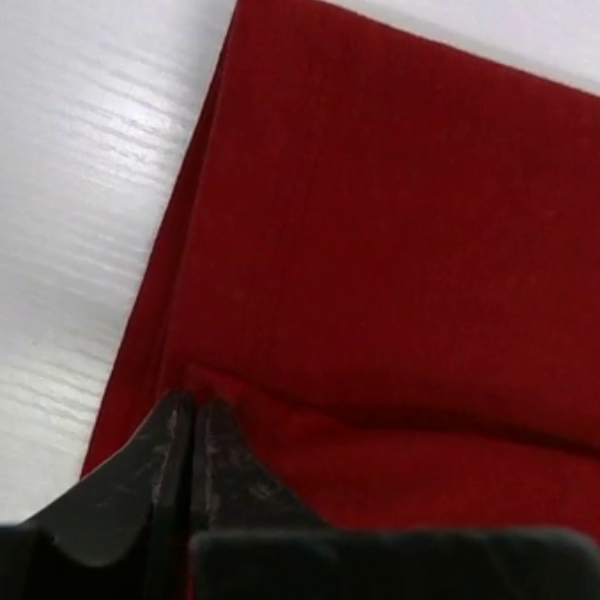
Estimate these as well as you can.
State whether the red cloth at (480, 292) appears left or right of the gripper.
right

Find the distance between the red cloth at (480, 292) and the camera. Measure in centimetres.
16.3

